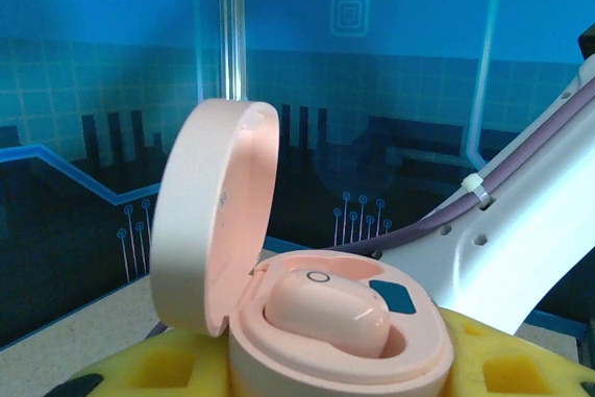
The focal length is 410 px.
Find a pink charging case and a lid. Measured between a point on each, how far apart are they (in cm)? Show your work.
Pink charging case: pixel (297, 386), depth ≈ 5.4 cm
Lid: pixel (219, 177), depth ≈ 5.3 cm
Difference across the image ≈ 3.0 cm
Depth difference = 5.4 - 5.3 = 0.1 cm
Distance = sqrt(difference across the image^2 + depth difference^2) = sqrt(3.0^2 + 0.1^2) = 3.0 cm
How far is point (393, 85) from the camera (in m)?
0.726
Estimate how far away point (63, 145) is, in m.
0.595
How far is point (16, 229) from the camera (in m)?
0.560
